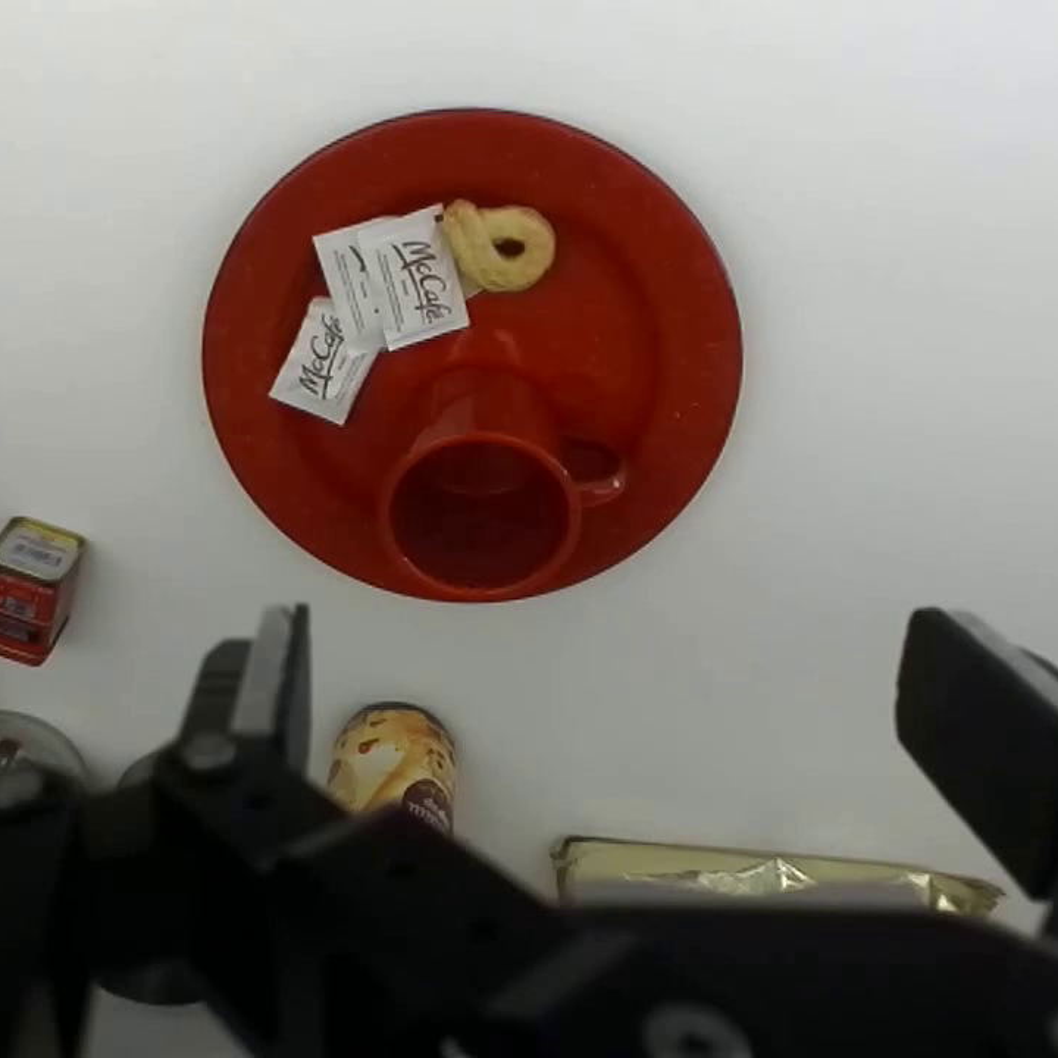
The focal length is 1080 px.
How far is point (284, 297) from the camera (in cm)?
49.3
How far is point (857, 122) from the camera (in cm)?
44.0
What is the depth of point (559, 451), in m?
0.470
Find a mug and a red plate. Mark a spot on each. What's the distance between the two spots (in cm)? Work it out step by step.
Mug: at (484, 506), depth ≈ 51.7 cm
Red plate: at (660, 324), depth ≈ 48.2 cm
Gap in the image plane ≈ 11.1 cm
Depth gap = 51.7 - 48.2 = 3.5 cm
Distance = √(gap in the image plane² + depth gap²) = √(11.1² + 3.5²) = 11.6 cm
